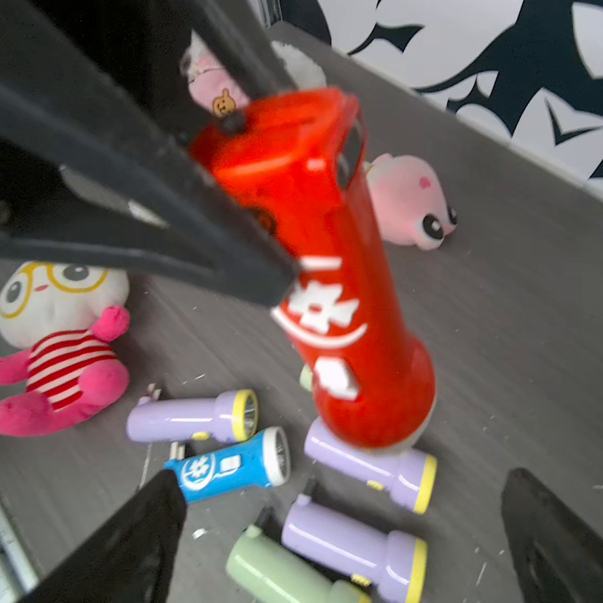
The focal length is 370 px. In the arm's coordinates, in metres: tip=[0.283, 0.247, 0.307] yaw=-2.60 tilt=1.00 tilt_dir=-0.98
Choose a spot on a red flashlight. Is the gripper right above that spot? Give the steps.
Red flashlight: pixel (333, 262)
Spot straight below the gripper: (374, 504)
Offset right in the picture ≈ -0.002 m
Offset up in the picture ≈ 0.039 m
Picture right, in the arm's axes = (cos(yaw), sin(yaw)) = (cos(-2.60), sin(-2.60)) = (-0.857, -0.516)
Picture up, in the arm's axes = (-sin(yaw), cos(yaw)) = (0.516, -0.857)
Move = offset right × picture right + offset up × picture up = -0.002 × (-0.857, -0.516) + 0.039 × (0.516, -0.857) = (0.022, -0.032) m
Target = tip + move = (0.283, 0.247) + (0.022, -0.032) = (0.305, 0.215) m
Distance to move = √(0.022² + (-0.032)²) = 0.039 m
Lined up (within 0.02 m)? 0.039 ≥ 0.02, so no
